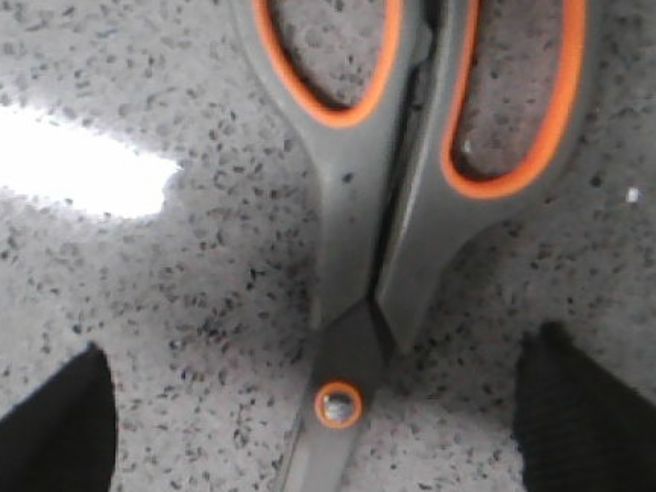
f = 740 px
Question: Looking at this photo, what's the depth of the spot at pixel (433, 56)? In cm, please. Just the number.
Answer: 15.7

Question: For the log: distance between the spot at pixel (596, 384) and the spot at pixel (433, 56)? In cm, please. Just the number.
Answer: 8.4

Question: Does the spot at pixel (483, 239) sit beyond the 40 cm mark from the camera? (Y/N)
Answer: N.

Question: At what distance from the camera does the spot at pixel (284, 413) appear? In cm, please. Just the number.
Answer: 18.0

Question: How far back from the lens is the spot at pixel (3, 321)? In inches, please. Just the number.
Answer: 6.7

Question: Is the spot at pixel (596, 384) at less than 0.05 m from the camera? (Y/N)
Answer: N.

